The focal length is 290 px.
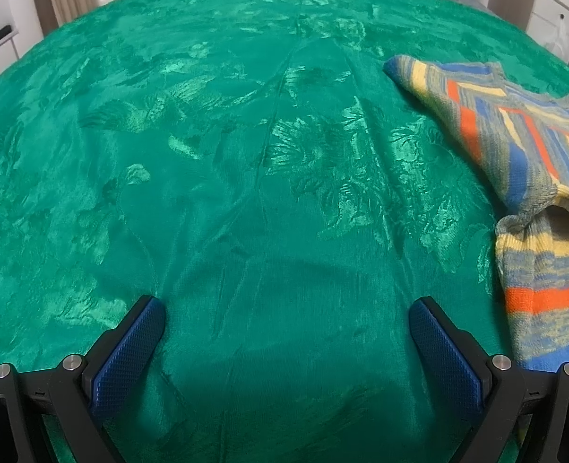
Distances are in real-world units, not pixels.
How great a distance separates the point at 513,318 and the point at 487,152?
0.266 feet

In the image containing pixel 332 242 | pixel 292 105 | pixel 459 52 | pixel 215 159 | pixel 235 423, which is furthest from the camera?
pixel 459 52

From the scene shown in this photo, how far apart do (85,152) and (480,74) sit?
1.014ft

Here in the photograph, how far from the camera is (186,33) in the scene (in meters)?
0.235

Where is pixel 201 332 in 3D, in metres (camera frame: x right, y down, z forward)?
(-0.027, 0.034, 0.090)

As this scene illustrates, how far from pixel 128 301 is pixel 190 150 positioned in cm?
7.4

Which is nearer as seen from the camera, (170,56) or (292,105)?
(292,105)

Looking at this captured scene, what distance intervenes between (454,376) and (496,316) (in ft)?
0.149

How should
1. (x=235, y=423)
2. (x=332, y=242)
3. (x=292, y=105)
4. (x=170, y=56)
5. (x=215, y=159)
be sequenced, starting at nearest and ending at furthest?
(x=235, y=423)
(x=332, y=242)
(x=215, y=159)
(x=292, y=105)
(x=170, y=56)

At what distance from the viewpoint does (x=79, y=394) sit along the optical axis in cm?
4.9

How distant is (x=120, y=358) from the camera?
6.8 cm

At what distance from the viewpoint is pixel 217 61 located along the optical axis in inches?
7.28

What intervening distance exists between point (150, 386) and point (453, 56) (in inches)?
13.81

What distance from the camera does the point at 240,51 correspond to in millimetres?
197

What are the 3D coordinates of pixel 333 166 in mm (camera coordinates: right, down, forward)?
(21, -29, 125)

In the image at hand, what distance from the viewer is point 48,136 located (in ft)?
0.451

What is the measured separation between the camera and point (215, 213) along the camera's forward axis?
0.110 m

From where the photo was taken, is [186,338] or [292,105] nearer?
[186,338]

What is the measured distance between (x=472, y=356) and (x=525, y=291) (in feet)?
0.152

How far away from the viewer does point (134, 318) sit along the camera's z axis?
80 mm

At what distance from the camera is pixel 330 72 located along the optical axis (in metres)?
0.173

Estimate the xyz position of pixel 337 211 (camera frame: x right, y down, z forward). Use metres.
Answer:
(0.021, -0.008, 0.112)

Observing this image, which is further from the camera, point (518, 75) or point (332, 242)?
point (518, 75)
